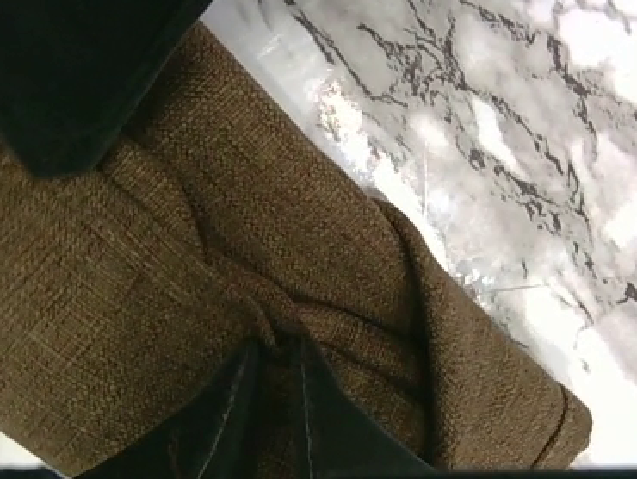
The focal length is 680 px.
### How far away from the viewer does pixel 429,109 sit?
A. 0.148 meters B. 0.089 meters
A

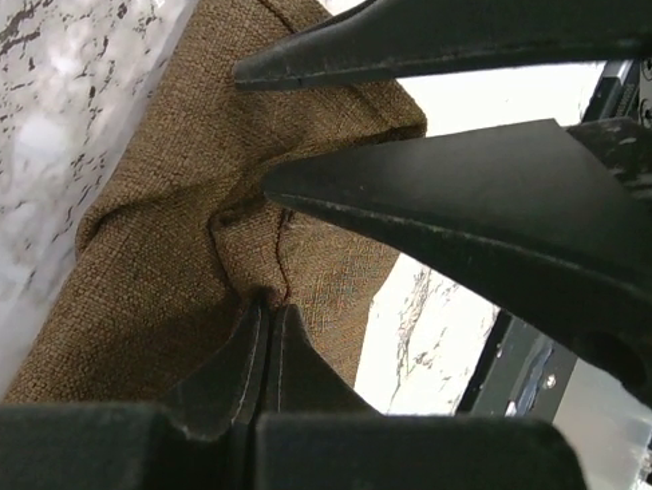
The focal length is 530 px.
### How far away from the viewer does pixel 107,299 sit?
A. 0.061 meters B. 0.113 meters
B

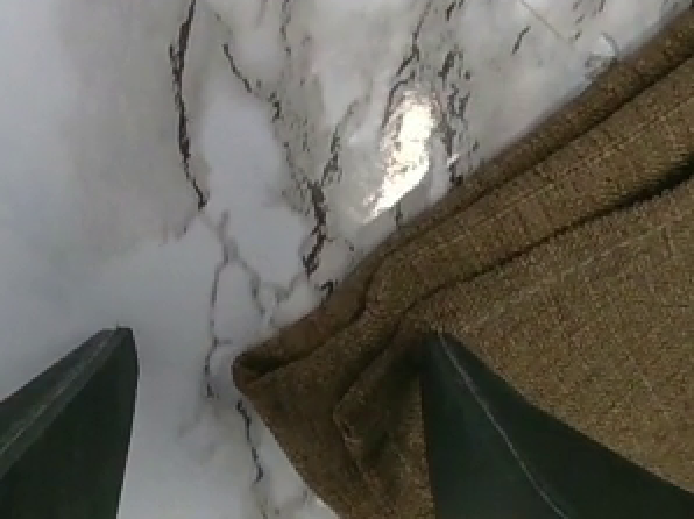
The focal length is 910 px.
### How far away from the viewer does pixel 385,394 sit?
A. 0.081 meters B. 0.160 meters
B

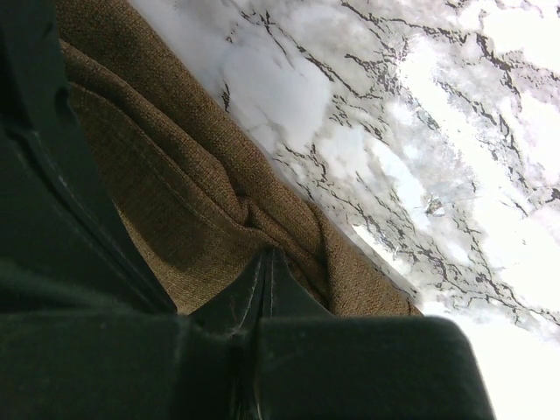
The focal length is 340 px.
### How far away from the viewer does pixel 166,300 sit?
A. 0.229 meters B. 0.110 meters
B

